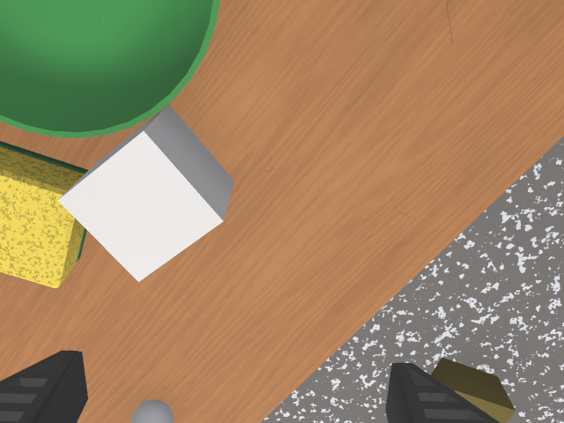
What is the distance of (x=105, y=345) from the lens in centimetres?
35.0

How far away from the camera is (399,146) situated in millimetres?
295

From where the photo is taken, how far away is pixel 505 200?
30.9 centimetres

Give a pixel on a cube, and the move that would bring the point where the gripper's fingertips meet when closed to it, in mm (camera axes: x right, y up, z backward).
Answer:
(152, 195), offset (-47, 53, -101)

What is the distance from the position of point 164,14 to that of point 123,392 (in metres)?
0.244

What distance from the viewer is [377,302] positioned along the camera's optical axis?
0.334m

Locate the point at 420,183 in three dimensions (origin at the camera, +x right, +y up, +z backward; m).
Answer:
(0.077, 0.015, -0.303)

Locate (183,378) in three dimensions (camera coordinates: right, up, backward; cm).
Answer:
(-6.5, -11.0, -35.9)

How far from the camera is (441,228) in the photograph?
31.4cm

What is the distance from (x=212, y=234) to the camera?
31.7 centimetres

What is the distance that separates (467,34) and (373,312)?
16.8 centimetres

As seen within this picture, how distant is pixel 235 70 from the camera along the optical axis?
28.0cm

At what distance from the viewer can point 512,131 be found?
29.1cm

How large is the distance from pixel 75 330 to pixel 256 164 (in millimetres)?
162

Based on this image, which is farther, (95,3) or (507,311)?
(507,311)

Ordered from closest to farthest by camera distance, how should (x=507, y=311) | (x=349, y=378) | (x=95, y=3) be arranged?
(x=95, y=3), (x=507, y=311), (x=349, y=378)

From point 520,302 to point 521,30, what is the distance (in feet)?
0.532

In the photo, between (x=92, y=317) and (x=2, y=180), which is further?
(x=92, y=317)
